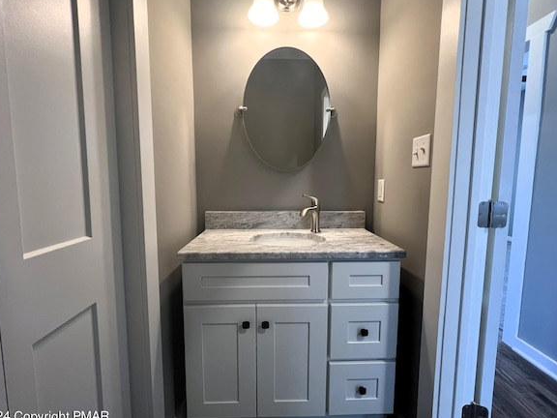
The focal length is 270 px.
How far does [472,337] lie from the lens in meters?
0.98

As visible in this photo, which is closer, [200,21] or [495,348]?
[495,348]

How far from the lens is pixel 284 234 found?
5.01 ft

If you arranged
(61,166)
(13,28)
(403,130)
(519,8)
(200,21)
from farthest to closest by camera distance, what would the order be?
(200,21)
(403,130)
(519,8)
(61,166)
(13,28)

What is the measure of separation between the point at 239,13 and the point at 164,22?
55 cm

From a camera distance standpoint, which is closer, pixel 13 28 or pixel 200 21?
pixel 13 28

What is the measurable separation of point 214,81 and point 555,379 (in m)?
2.64

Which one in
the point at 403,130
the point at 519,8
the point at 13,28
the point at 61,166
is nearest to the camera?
the point at 13,28

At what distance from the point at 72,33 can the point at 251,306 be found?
105 centimetres

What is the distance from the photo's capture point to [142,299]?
93cm

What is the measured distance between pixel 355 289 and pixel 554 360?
151 cm

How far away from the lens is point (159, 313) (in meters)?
1.03

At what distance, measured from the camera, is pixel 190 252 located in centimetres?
108

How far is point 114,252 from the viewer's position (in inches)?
34.4

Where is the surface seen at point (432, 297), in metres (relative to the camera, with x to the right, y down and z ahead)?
(0.57, 0.33, 0.99)

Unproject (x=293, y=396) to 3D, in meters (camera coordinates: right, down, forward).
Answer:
(0.06, 0.81, 1.17)

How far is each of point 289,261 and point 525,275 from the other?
5.69 ft

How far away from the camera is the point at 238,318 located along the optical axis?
1116 millimetres

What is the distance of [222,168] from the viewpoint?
5.20 feet

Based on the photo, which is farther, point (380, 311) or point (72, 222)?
point (380, 311)

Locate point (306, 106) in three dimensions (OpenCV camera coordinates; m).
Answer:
(0.16, -0.60, 1.56)

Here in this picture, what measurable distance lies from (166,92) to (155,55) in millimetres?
151

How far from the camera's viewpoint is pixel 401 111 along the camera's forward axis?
1.26m
